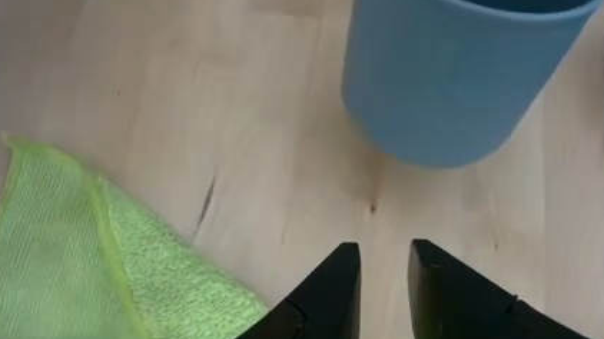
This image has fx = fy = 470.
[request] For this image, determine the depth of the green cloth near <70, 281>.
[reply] 9.0 in
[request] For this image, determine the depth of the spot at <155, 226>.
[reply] 9.1 in
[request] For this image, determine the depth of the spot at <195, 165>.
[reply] 10.0 in
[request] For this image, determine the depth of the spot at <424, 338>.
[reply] 3.5 in
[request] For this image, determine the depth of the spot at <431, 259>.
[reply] 3.6 in
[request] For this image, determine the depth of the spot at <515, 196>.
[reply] 9.9 in
